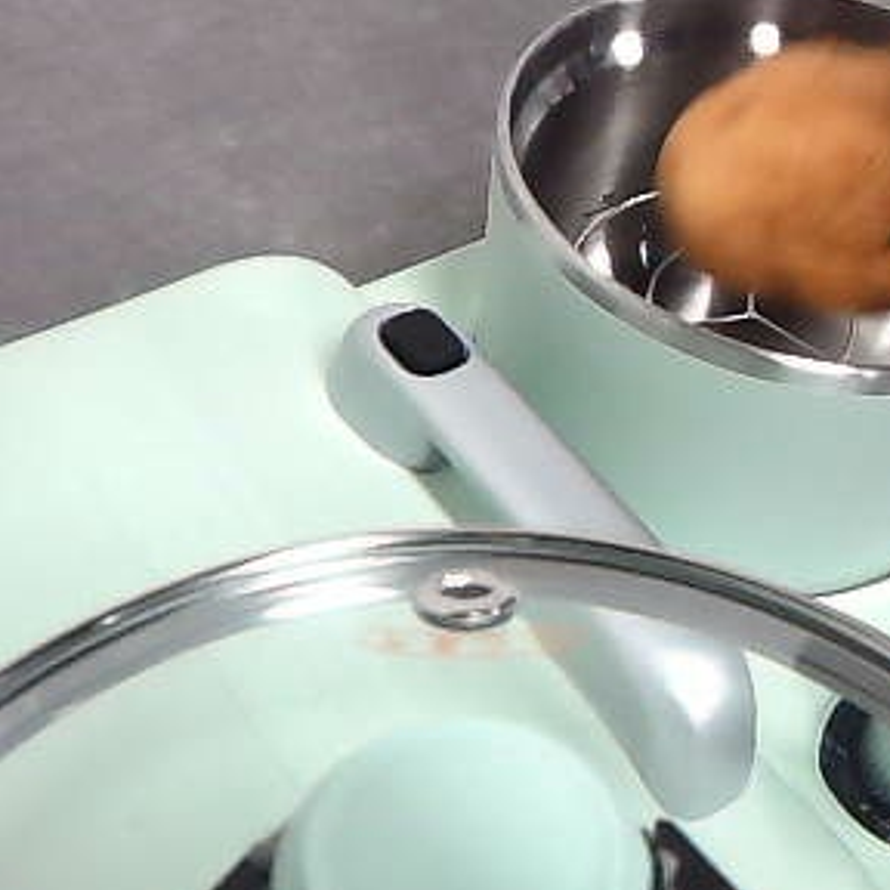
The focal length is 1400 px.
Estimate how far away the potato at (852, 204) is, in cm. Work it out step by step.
Real span: about 6.9 cm
Endpoints: (849, 314), (858, 45)
Span in the image = sqrt((858 - 849)^2 + (314 - 45)^2) = 269 px
Distance = focal length * real span / span in the image = 1400 * 6.9 / 269 = 35.9 cm
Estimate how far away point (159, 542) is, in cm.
33.1
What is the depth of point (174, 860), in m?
0.284
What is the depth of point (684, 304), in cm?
36.5
